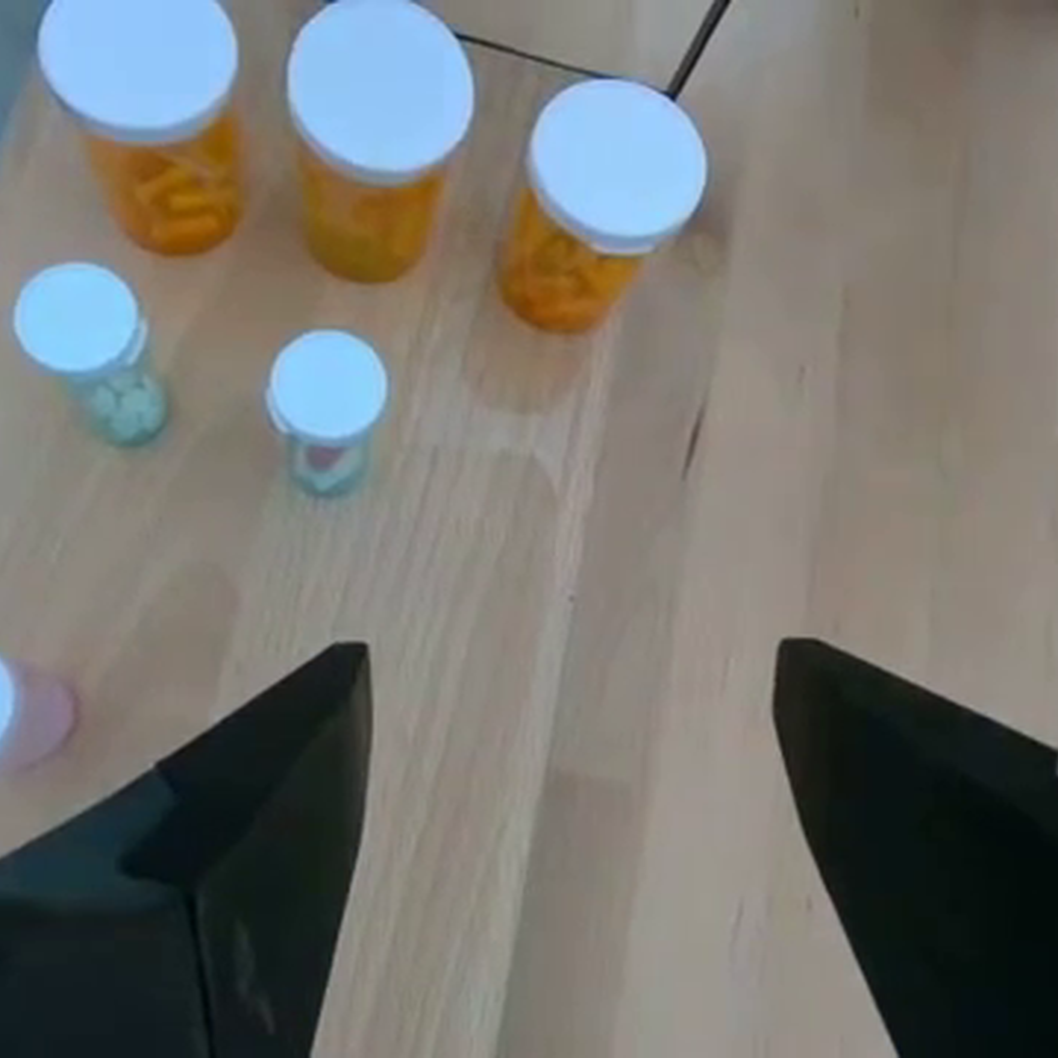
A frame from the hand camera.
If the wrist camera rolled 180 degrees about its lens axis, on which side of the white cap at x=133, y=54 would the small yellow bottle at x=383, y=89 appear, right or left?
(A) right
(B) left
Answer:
(B)
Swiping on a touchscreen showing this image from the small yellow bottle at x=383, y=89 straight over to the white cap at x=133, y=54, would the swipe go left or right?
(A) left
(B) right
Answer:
(A)
